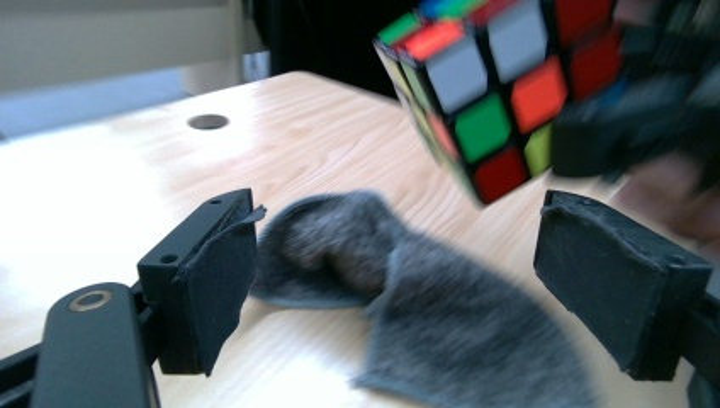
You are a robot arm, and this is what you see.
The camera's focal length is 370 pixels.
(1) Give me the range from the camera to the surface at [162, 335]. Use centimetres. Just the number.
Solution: 7.5
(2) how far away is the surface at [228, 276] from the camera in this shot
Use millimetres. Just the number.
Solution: 89
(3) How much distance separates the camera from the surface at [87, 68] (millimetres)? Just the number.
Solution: 1350
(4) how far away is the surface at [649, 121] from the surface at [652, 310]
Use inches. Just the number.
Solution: 3.2
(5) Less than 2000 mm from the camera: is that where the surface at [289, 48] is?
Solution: yep
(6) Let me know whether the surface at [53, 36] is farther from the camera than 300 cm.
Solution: nope
